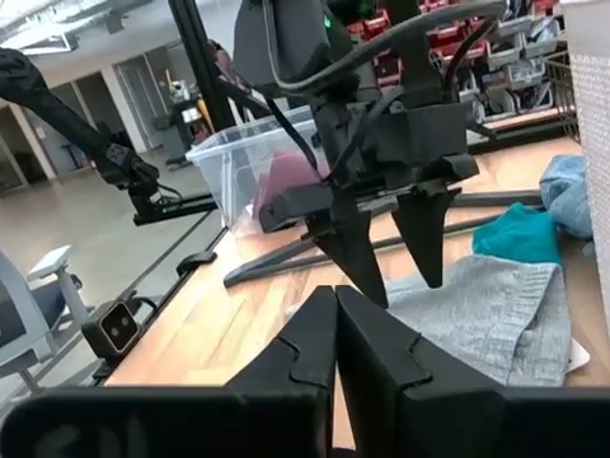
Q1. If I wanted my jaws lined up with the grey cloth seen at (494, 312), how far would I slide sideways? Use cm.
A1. My estimate is 14.6 cm to the right.

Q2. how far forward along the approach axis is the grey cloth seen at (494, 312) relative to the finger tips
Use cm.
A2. About 17.5 cm, forward only.

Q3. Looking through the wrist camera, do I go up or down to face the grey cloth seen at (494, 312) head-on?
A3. Needs to go down.

